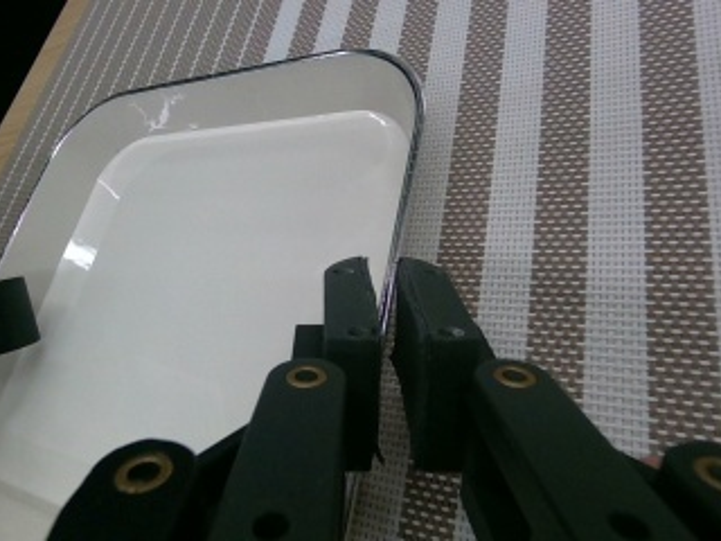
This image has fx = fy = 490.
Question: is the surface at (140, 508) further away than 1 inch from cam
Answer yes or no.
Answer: yes

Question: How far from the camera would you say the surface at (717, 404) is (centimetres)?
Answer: 9.0

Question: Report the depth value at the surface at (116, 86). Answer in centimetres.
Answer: 22.5

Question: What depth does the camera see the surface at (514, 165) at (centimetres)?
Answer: 12.6

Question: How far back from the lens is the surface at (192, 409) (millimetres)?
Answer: 126

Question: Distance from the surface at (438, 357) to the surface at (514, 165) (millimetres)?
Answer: 72

